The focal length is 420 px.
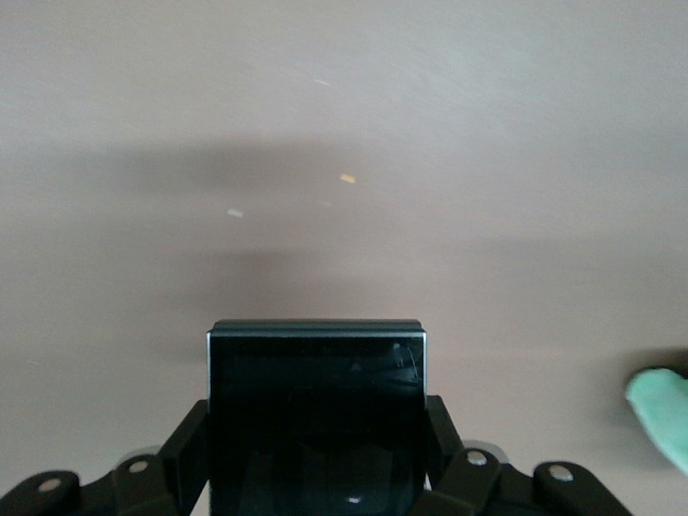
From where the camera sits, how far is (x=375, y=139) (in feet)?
0.901

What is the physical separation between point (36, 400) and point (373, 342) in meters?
0.337

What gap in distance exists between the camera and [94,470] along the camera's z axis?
356 millimetres

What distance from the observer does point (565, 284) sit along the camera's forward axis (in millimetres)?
310

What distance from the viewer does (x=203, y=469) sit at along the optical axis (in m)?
0.137

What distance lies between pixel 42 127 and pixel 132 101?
0.063 metres

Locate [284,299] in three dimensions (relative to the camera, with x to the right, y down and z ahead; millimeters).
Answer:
(-46, 30, 310)

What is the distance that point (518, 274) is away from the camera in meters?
0.307

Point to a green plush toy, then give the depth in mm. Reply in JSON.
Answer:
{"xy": [662, 414], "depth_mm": 303}

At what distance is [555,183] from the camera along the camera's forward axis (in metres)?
0.286

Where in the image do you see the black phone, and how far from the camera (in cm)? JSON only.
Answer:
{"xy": [318, 398], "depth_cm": 13.8}

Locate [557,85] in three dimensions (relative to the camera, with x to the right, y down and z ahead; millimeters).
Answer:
(136, -112, 266)

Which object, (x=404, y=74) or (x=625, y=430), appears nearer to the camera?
(x=404, y=74)

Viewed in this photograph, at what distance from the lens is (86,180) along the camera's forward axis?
0.279 metres

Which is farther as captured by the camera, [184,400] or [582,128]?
[184,400]

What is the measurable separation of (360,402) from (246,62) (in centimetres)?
21.9

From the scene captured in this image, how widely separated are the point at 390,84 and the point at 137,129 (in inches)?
6.58

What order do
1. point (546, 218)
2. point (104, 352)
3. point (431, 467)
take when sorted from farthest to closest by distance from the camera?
point (104, 352), point (546, 218), point (431, 467)

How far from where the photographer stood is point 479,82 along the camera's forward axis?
26.4cm
